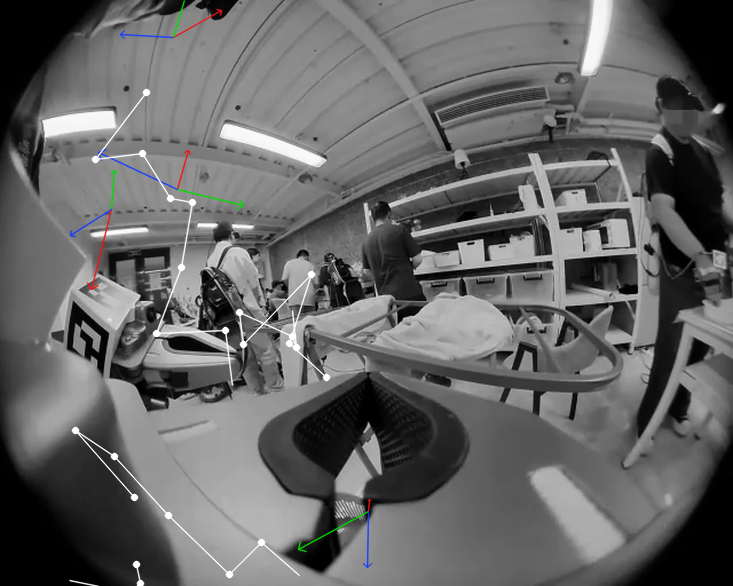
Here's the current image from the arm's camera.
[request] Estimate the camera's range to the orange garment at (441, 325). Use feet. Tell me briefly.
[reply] 1.1 feet, roughly.
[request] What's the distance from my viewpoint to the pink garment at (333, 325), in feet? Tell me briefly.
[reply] 1.8 feet.
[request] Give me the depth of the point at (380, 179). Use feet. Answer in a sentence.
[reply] Its depth is about 8.4 feet.
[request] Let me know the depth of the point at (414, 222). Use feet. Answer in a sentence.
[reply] It's about 6.1 feet away.
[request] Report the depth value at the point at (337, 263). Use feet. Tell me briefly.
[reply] Roughly 7.2 feet.
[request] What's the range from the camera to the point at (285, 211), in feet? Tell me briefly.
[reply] Depth: 12.4 feet.
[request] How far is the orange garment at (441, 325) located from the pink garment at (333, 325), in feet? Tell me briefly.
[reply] 1.1 feet
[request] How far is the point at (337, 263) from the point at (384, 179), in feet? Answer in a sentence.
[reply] I'd say 5.3 feet.
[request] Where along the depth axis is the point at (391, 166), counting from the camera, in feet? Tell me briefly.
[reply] About 8.5 feet from the camera.
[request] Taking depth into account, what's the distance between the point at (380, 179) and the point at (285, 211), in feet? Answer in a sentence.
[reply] It comes to 8.3 feet.
